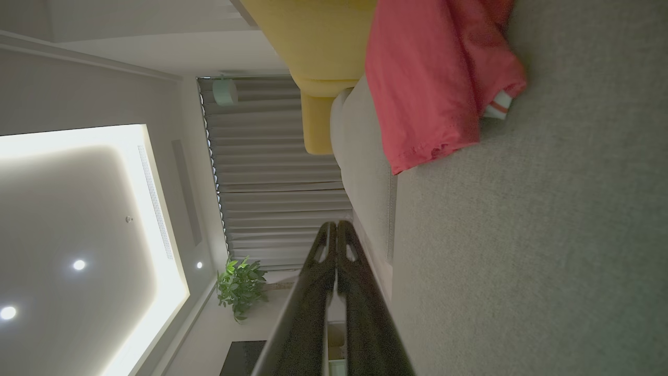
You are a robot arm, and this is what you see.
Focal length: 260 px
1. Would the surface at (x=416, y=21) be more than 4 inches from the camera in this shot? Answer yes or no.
yes
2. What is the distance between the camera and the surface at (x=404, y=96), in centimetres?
I'd estimate 20.9 centimetres.
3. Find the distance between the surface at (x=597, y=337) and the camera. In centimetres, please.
10.3 centimetres, roughly.
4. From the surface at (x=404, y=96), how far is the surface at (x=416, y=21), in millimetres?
Approximately 55 millimetres.
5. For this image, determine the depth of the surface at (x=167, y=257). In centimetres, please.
Depth: 292.9 centimetres.
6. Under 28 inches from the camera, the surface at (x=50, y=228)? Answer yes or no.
no
